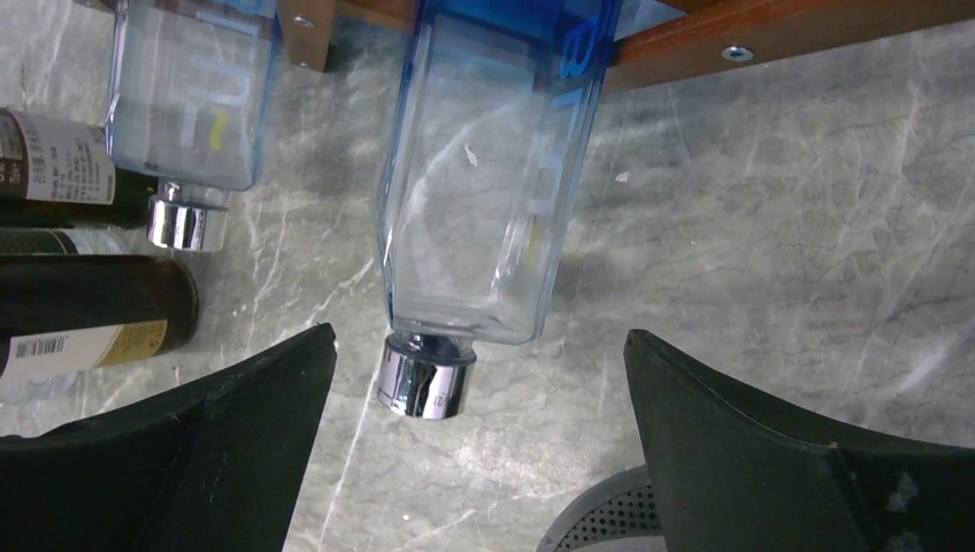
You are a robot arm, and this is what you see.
Q1. When swapping the grey spool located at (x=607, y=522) and the wine bottle located at (x=96, y=309), which object travels toward the right of the frame: the grey spool or the wine bottle located at (x=96, y=309)?
A1. the wine bottle

Q2. If I put my fingers on the left side of the wine bottle located at (x=96, y=309), from the camera's view, are they between the wine bottle located at (x=96, y=309) and the grey spool?
A2. no

